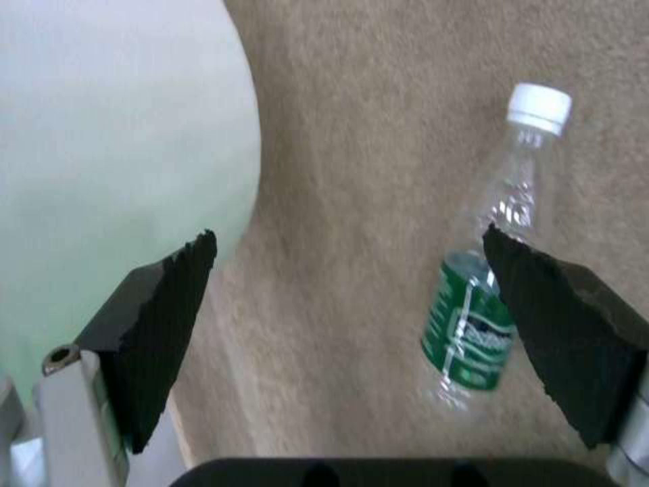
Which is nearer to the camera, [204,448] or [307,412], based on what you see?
[307,412]

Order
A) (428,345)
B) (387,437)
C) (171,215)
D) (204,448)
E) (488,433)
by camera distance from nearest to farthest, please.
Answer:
(171,215) < (428,345) < (488,433) < (387,437) < (204,448)

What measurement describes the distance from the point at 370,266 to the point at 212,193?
15.9 centimetres

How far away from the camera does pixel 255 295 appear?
0.393 m

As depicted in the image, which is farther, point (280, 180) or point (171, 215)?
point (280, 180)

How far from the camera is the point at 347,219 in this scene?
1.025ft

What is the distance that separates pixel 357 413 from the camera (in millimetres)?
350

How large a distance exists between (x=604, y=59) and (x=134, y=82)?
0.273 metres

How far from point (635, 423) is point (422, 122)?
21.9 centimetres

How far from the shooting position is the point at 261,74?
0.327 m

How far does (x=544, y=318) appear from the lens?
9.5 centimetres

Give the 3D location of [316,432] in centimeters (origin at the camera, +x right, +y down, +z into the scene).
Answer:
(-1.0, 16.8, 38.6)

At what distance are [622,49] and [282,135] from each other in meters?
0.259

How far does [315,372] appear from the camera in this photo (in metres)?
0.369

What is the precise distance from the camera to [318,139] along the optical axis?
311 mm

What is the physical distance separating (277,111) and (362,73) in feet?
0.306

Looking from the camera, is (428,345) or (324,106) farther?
(324,106)

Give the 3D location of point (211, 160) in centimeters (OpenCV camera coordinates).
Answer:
(-7.0, -3.8, 20.3)

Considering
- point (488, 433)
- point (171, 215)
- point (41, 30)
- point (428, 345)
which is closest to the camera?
point (41, 30)

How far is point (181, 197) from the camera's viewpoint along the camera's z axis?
0.187 metres

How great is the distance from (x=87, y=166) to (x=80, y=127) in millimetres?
13

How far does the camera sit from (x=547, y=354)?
9.4 cm

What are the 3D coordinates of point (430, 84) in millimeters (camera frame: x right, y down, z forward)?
(83, -92, 255)
